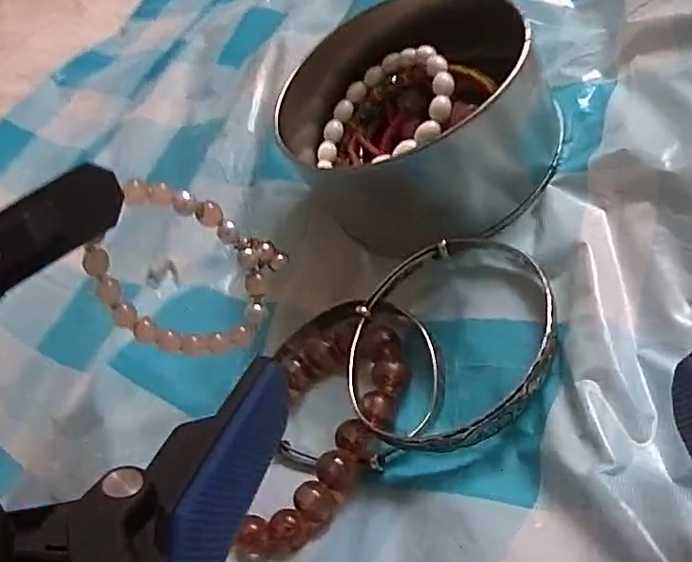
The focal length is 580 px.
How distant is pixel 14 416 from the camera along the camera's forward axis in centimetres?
26.2

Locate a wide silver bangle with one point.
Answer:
(534, 366)

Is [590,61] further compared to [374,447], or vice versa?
[590,61]

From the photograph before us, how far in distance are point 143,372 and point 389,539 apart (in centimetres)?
11.9

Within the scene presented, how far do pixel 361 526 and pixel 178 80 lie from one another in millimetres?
336

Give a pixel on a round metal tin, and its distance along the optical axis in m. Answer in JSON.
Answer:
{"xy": [450, 197], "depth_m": 0.178}

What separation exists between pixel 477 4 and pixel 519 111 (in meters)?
0.06

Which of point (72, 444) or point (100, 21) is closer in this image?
point (72, 444)

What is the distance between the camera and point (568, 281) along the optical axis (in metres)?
0.16

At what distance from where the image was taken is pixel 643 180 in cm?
15.7

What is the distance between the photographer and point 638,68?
7.23 inches

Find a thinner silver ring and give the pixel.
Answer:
[426, 338]

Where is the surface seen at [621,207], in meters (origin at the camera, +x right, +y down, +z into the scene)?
(0.082, -0.021, 0.159)

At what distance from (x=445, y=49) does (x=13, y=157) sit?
340 mm

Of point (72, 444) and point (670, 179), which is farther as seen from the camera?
point (72, 444)

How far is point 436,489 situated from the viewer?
14.3 cm

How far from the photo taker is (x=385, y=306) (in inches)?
7.53

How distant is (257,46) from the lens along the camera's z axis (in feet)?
1.17

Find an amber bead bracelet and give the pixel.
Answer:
[328,469]

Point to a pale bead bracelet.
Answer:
(187, 338)

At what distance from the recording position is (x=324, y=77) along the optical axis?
9.03 inches

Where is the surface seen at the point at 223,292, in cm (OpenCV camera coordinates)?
(-5.1, 0.5, 23.9)
